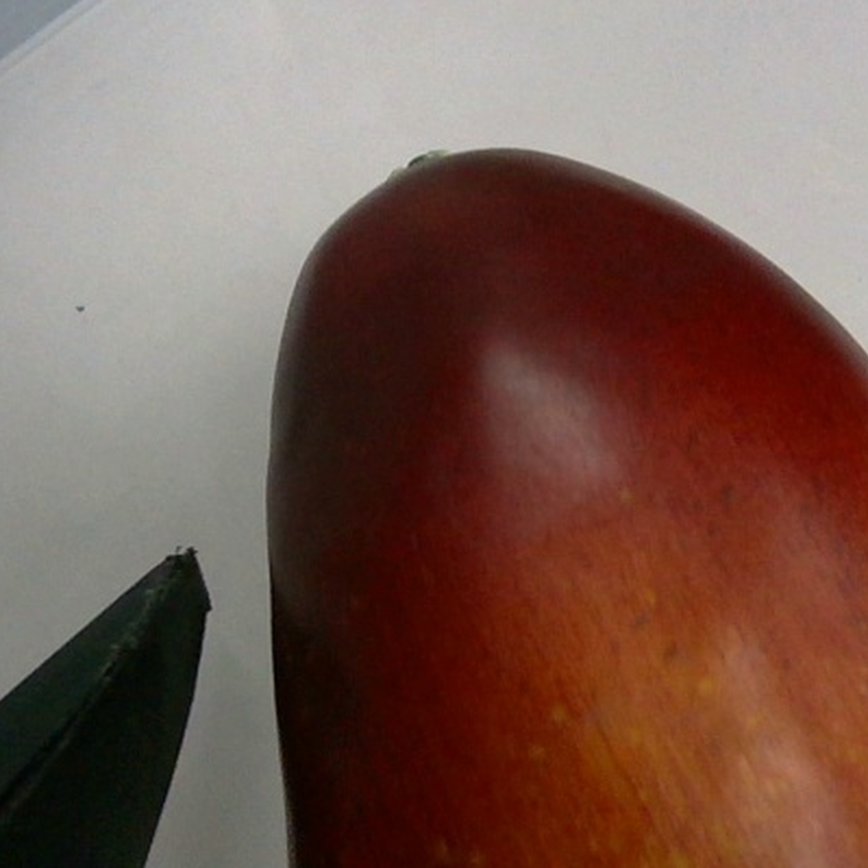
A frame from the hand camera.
Measured left/right from the fingertips, the scale at pixel column 27, row 259 sits 84 mm left.
The mango at pixel column 592, row 521 is located 37 mm from the end effector's fingertips.
Along where the gripper points, the separation between its tips and the scale at pixel column 27, row 259 is 60 mm.
In the end effector frame, the vertical misalignment between the approach axis and the scale at pixel column 27, row 259 is 11 mm up.
